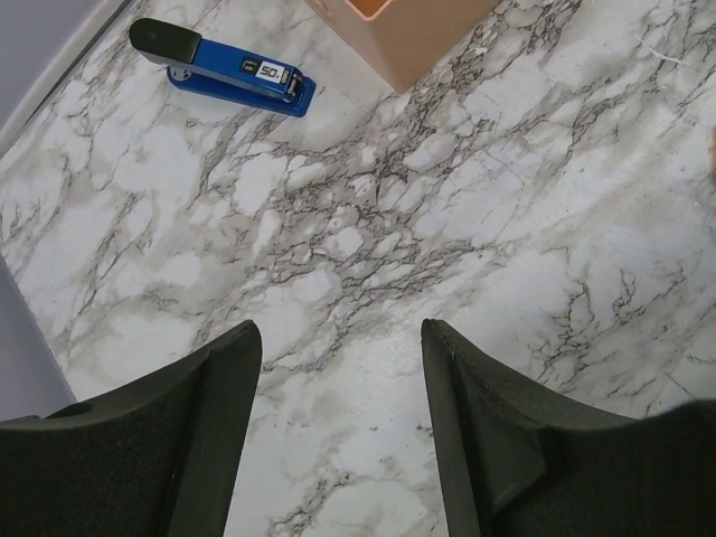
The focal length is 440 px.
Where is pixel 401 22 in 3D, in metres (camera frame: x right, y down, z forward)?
(0.024, -0.157, 0.272)

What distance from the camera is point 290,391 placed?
33.9 centimetres

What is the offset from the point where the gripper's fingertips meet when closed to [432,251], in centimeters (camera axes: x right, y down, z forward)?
(5.8, -3.5, 16.8)

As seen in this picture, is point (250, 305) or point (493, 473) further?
point (250, 305)

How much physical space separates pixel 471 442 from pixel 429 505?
0.816 feet

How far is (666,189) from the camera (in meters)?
0.28

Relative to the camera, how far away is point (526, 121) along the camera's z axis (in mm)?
307

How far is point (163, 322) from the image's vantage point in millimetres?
383

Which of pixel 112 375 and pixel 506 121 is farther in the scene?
pixel 112 375

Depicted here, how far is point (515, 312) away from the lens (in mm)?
295

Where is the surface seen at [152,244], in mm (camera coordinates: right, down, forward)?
(-190, -27, 396)

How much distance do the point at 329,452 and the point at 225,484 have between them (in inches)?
9.08

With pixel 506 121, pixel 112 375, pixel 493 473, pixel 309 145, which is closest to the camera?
pixel 493 473

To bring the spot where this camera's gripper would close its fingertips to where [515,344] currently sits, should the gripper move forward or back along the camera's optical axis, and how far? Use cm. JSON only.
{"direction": "forward", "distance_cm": 14.4}

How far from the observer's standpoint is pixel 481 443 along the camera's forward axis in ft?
0.26

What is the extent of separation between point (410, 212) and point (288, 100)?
13.1 centimetres

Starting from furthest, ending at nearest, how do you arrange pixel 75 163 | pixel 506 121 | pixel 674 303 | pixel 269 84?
pixel 75 163 > pixel 269 84 > pixel 506 121 > pixel 674 303

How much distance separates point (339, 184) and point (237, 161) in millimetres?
98

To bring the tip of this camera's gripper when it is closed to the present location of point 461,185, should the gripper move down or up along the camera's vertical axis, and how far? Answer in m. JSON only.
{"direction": "up", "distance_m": 0.083}

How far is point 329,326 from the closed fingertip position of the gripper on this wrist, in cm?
18.8

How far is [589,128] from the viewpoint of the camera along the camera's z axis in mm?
293

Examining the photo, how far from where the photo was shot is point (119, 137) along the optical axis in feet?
1.39

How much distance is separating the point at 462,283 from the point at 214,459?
0.773 ft

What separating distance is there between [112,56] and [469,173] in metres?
0.38

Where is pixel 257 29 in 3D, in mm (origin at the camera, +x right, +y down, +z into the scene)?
(-93, -217, 386)

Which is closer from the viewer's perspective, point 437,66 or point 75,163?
point 437,66

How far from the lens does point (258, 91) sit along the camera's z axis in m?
0.35
